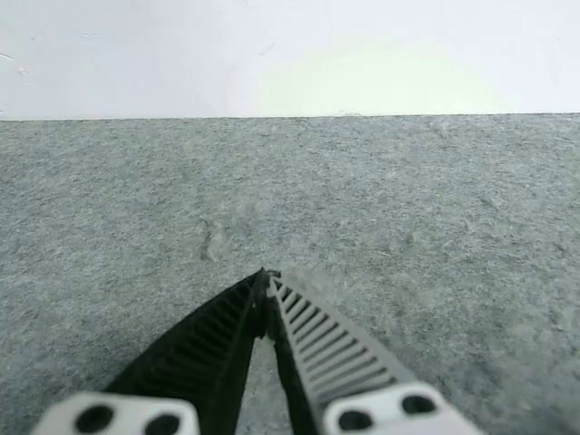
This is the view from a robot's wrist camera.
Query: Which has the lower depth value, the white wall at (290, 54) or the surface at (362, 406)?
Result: the surface at (362, 406)
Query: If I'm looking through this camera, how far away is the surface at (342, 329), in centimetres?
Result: about 10.3 cm
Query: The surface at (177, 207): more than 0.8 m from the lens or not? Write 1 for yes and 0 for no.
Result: 0
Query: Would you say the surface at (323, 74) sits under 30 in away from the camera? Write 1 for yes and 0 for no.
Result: 1
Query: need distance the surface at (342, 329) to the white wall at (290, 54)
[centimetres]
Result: about 36.3 cm
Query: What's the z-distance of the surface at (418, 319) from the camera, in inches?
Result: about 9.3 in
